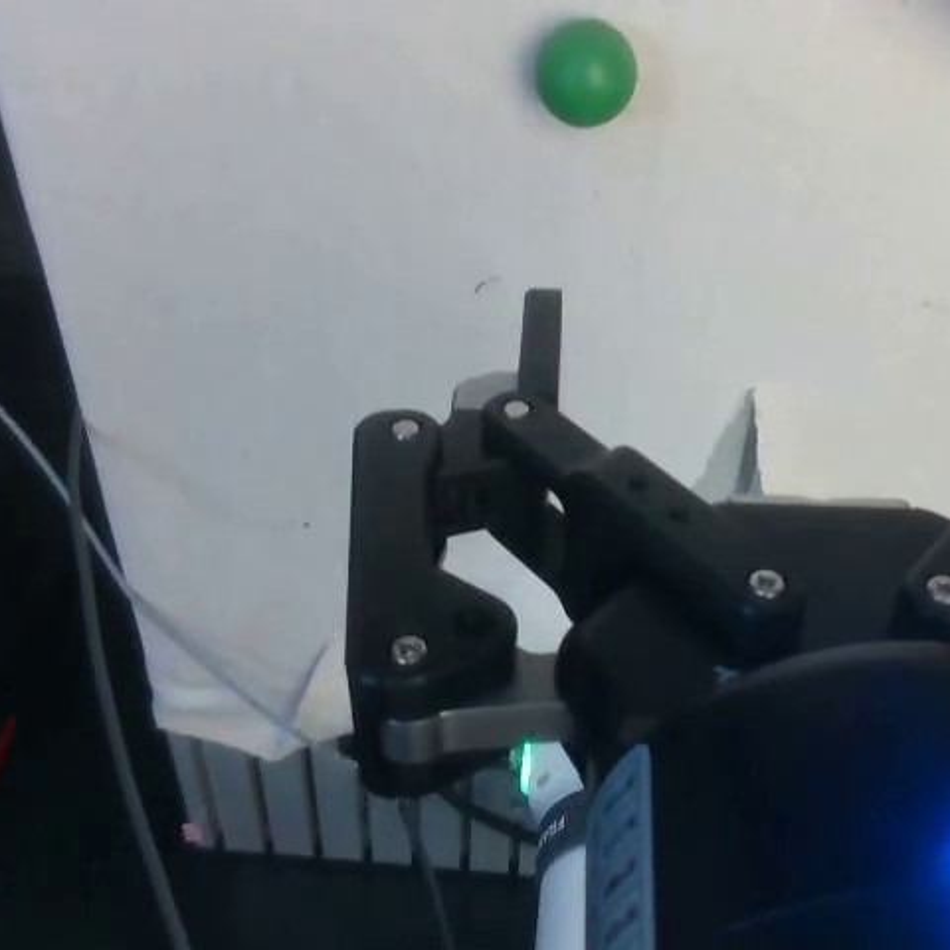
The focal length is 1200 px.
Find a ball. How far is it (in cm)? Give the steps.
Pixel: (584, 72)
Edges: (546, 109), (622, 33)
Size in pixels = √((622 - 546)² + (109 - 33)²) = 107 px
Physical size ≈ 4.3 cm
Depth = focal length · physical size / size in pixels = 1200 · 4.3 / 107 = 48.2 cm
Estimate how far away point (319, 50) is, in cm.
53.6
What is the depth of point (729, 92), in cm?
54.0
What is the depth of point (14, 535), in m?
1.112
